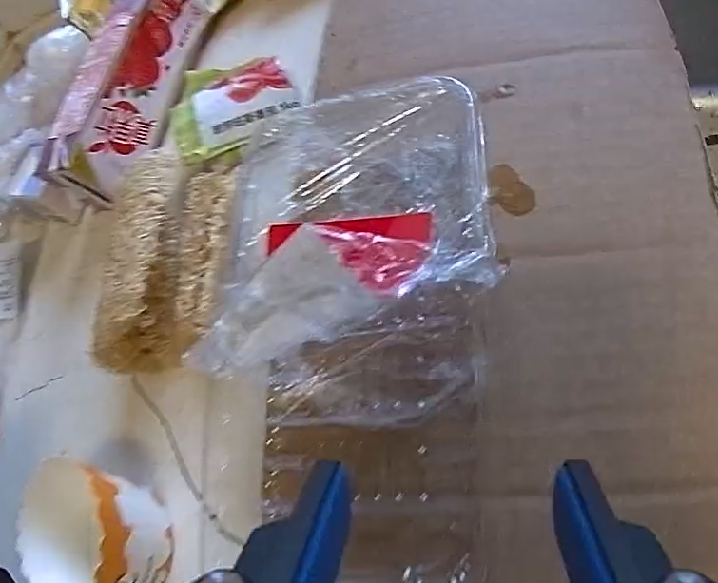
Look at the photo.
What distance is point <49, 491> from the camera at? Answer: Around 196 millimetres.
What distance is the cardboard sheet located at <545, 47> from the camera at? Answer: Around 226 millimetres.
What distance is point <357, 525> from the camera at? Answer: Around 180 millimetres.
What distance is point <318, 427> from the camera at? Answer: Around 199 millimetres.
What distance is point <54, 188> from the camera at? Answer: Around 300 millimetres.
What distance is point <409, 364> from the camera at? Answer: Around 194 millimetres.
